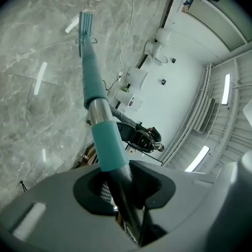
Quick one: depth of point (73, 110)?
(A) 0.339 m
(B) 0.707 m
(B) 0.707 m
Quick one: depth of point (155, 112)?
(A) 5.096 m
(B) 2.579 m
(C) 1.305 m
(B) 2.579 m
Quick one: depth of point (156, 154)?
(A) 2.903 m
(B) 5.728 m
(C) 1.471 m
(A) 2.903 m
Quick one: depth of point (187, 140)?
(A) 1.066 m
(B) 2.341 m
(B) 2.341 m
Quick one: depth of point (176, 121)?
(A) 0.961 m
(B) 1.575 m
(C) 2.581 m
(C) 2.581 m
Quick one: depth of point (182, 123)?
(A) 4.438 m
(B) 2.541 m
(B) 2.541 m
